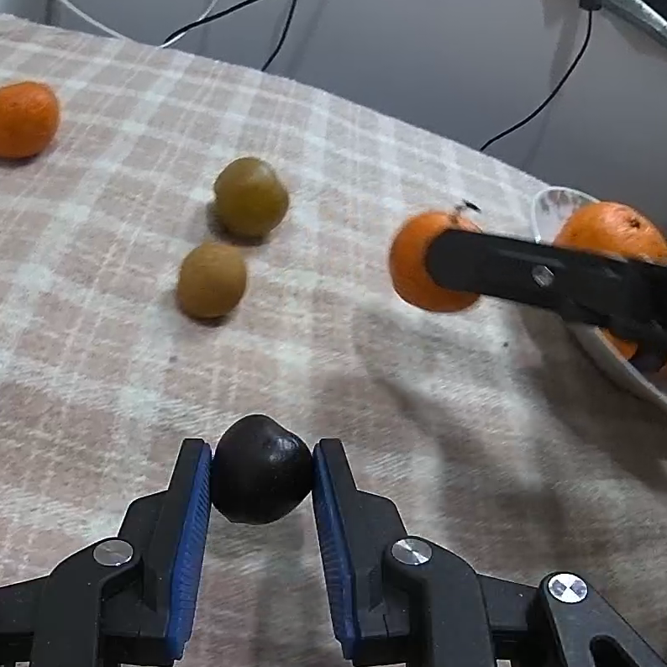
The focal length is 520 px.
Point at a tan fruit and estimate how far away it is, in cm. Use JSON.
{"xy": [251, 196], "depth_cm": 20.4}
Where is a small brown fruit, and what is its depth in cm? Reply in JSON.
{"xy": [213, 276], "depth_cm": 17.3}
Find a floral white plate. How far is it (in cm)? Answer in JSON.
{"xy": [554, 204], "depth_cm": 27.3}
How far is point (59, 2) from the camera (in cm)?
41.8
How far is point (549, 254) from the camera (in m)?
0.119
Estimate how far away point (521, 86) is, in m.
0.449
